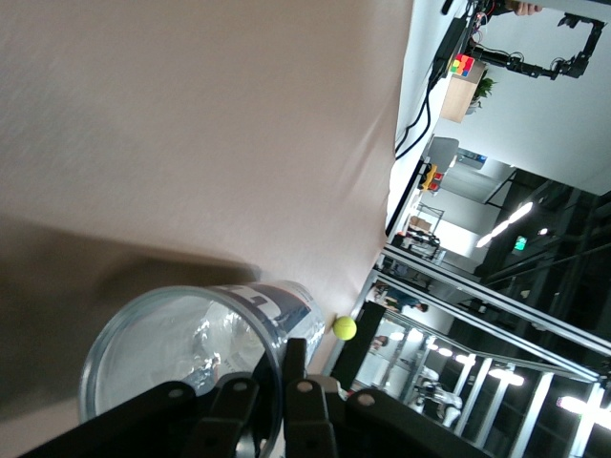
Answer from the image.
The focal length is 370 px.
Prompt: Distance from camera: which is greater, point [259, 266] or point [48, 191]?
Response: Point [259, 266], by depth.

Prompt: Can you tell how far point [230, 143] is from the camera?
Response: I'd say 197 millimetres.

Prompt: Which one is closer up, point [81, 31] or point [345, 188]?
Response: The closer one is point [81, 31].

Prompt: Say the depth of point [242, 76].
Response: Somewhere near 182 millimetres.

